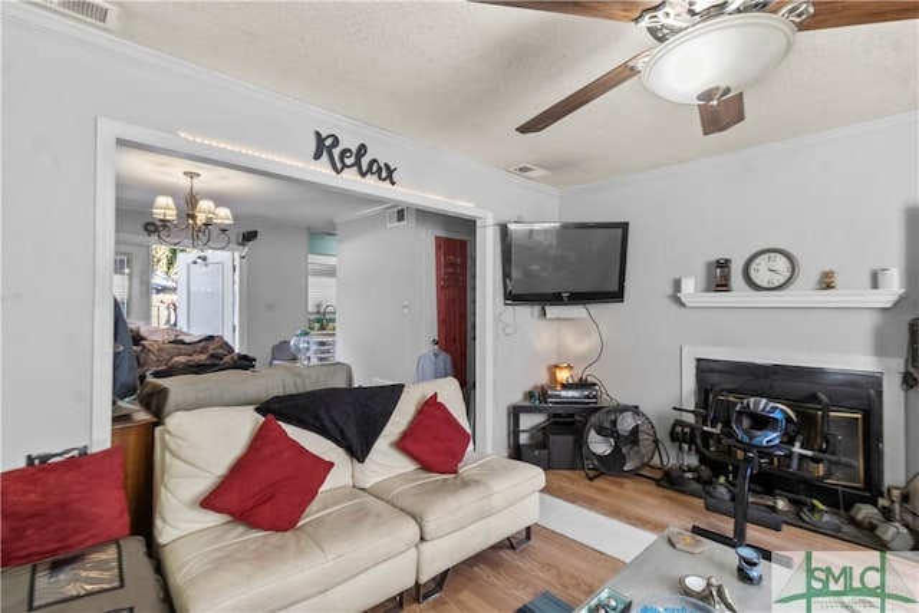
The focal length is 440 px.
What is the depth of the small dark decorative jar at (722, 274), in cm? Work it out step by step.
Edge pixels: (722, 257), (722, 291)
Physical size: about 25.7 cm
Size in pixels = 291 - 257 = 34 px
Distance from the camera = focal length * physical size / size in pixels = 440 * 25.7 / 34 = 332.6 cm
